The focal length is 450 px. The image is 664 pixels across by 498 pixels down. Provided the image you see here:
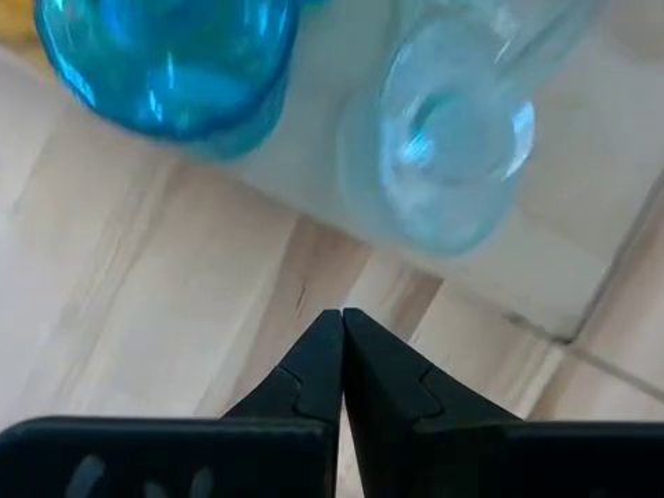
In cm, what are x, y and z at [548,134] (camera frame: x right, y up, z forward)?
(9.7, 5.1, 20.7)

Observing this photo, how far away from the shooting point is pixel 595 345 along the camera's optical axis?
0.900 ft

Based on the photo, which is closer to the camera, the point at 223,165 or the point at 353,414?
the point at 353,414

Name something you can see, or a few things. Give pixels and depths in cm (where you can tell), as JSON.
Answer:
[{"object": "clear vase", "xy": [454, 139]}, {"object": "teal vase", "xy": [170, 62], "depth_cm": 9.5}]

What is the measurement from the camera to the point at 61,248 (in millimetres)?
227

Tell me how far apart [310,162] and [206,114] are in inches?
3.56

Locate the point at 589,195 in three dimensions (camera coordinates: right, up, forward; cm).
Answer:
(11.9, 2.5, 21.4)

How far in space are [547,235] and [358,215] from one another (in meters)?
0.09

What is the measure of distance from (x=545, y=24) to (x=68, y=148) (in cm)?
23.4

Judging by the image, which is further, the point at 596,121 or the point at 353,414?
the point at 596,121

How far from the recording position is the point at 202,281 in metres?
0.24

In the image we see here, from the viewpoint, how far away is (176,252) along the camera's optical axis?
0.773ft

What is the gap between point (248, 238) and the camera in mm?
240

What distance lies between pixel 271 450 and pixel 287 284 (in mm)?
213

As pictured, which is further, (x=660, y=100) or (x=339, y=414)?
(x=660, y=100)

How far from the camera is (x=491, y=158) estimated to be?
204 millimetres

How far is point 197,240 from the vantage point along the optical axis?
236 mm

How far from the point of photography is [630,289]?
27.3cm
